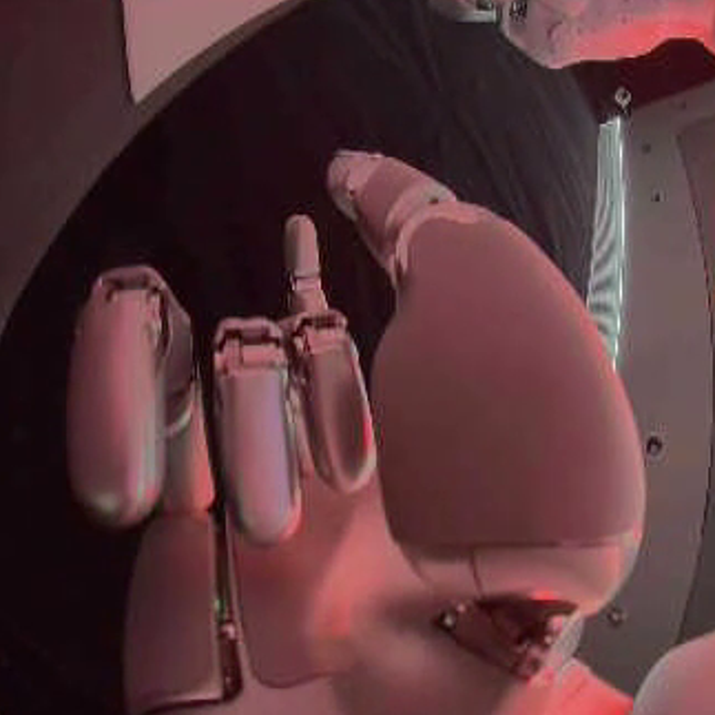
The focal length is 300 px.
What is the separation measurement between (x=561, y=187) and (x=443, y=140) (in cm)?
103.7

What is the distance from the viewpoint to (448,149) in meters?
0.81

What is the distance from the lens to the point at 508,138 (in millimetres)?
1005

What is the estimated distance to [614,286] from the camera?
53.85 inches

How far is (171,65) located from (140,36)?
0.06m

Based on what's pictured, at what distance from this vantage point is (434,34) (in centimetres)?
74.6

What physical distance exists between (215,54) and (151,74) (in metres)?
0.09

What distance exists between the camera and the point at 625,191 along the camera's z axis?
147.5cm

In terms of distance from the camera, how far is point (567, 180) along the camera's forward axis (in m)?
1.36

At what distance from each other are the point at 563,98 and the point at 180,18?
7.549 ft

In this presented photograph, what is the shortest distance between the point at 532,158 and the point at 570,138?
0.74 meters

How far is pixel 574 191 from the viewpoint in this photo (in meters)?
1.42

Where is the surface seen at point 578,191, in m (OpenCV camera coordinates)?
(1.455, -0.815, 1.475)

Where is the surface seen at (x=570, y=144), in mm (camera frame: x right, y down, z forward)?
(1388, -1053, 1404)

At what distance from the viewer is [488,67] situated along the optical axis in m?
0.92

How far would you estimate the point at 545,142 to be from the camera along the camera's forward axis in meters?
1.21

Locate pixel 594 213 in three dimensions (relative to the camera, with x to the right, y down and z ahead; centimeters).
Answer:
(174.5, -77.5, 163.9)
